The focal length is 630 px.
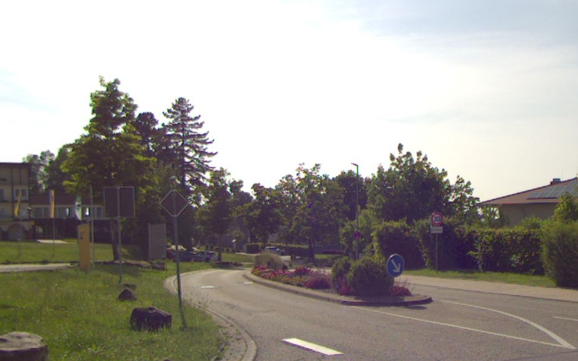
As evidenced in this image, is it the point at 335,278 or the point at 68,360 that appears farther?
the point at 335,278

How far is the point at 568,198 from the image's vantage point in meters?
31.5

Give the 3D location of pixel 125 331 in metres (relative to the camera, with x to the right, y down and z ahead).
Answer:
(-2.38, 2.12, 9.22)

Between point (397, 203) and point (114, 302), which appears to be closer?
point (114, 302)

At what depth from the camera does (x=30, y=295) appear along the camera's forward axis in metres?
12.8

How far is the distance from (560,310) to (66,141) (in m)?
28.4

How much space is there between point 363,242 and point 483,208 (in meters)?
15.9

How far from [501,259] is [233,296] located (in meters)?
18.6

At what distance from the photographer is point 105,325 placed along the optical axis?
970 centimetres

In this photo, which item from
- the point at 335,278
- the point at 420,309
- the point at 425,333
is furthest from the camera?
the point at 335,278

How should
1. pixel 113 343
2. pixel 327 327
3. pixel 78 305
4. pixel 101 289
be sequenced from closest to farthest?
pixel 113 343, pixel 327 327, pixel 78 305, pixel 101 289

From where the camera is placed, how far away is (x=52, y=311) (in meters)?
11.1

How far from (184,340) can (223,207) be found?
5129 cm

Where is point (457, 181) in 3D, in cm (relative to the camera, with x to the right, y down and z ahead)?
(1230, 11, 4574)

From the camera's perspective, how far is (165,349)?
8285 millimetres

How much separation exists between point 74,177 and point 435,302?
26085 mm

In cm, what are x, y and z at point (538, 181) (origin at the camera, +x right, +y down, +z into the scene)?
(2959, 13, 7389)

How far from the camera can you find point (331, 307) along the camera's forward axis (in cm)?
1462

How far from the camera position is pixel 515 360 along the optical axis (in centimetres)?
786

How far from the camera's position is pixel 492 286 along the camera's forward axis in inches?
844

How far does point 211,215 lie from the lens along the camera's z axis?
2386 inches

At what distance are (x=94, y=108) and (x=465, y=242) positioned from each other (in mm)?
21710

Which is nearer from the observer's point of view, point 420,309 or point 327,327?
point 327,327
